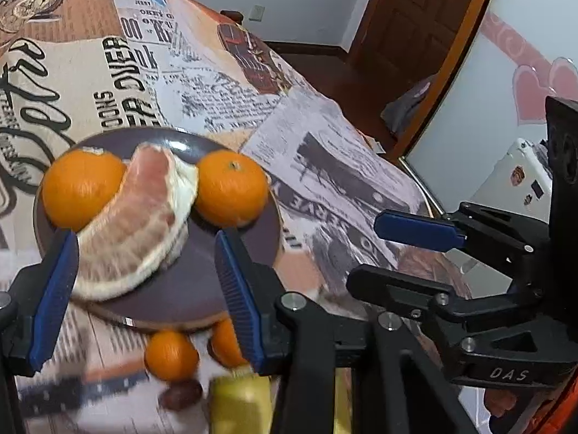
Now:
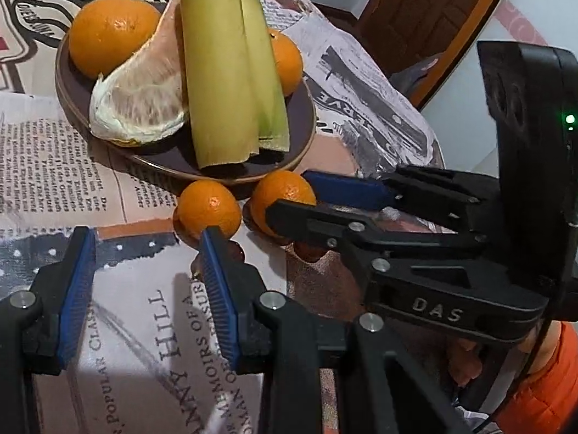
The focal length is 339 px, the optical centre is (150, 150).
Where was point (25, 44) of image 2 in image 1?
[5, 194]
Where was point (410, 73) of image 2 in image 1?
[403, 102]
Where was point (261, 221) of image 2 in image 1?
[219, 358]
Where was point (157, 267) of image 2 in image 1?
[130, 401]
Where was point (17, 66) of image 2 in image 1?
[0, 221]
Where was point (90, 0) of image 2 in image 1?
[65, 125]
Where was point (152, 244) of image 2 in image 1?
[125, 383]
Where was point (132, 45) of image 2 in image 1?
[96, 209]
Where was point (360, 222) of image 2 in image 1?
moved
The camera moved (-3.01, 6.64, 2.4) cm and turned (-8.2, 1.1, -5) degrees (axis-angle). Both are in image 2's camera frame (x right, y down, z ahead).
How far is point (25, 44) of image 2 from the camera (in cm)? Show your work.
Same point in image 1: (5, 194)
Lens distortion: too large to triangulate
Estimated depth ≈ 23.2 cm
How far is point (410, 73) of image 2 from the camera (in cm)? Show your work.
Same point in image 1: (403, 102)
Lens distortion: too large to triangulate
Estimated depth ≈ 134.8 cm
